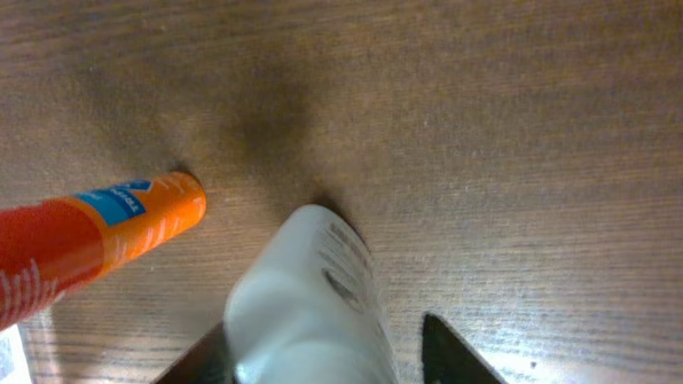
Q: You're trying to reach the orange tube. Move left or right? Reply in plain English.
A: Left!
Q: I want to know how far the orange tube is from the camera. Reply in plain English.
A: Maybe 8.6 centimetres.
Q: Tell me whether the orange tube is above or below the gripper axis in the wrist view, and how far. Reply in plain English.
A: Looks like 2.5 centimetres up.
